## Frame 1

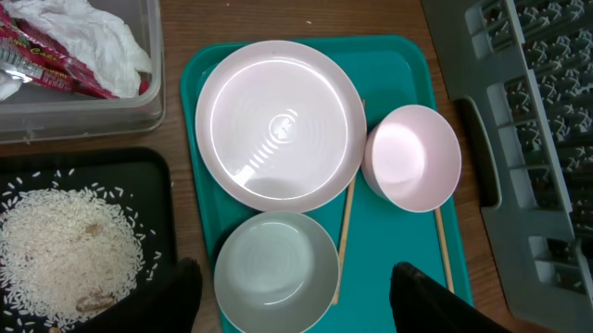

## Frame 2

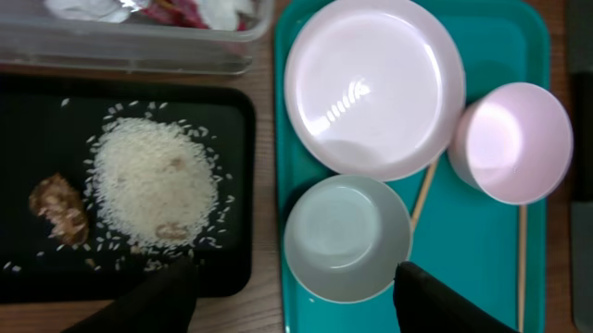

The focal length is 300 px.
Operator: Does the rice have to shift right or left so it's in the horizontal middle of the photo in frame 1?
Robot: right
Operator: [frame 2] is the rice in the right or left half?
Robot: left
